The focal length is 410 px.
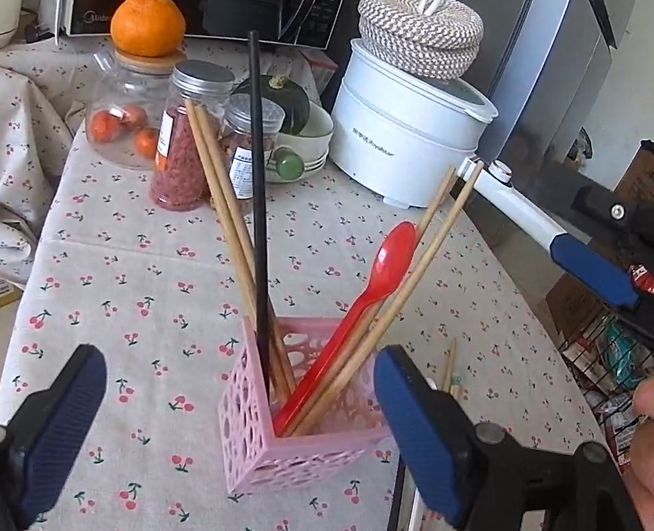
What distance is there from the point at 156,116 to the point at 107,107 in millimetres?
57

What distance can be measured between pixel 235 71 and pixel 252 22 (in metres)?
0.09

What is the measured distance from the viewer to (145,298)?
11.94 inches

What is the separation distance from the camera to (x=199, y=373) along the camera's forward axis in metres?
0.28

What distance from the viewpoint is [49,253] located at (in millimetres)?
290

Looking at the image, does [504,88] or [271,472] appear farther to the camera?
[504,88]

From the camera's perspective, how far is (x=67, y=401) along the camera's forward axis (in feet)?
0.25

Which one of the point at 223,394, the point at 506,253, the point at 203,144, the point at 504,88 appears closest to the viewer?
the point at 203,144

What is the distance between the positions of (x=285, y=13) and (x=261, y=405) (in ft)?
1.96

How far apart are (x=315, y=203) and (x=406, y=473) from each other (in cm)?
32.9

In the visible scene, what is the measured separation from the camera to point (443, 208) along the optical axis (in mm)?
628

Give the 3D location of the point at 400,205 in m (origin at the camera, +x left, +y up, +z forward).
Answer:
(-0.106, 0.083, 0.575)

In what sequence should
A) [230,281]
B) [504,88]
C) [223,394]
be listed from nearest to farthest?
[223,394] → [230,281] → [504,88]

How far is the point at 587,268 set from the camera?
192mm

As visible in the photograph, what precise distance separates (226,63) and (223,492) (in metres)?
0.60

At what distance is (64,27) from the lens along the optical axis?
35.4cm

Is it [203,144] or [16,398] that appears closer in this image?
[203,144]

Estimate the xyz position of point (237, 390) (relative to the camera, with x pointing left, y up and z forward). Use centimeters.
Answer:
(4.9, -7.2, 22.4)

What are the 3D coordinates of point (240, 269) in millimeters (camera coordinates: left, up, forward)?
(40, -2, 190)

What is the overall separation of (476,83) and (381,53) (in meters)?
0.29

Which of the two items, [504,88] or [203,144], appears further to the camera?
[504,88]

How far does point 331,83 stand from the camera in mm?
811

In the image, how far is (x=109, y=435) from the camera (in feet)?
0.72
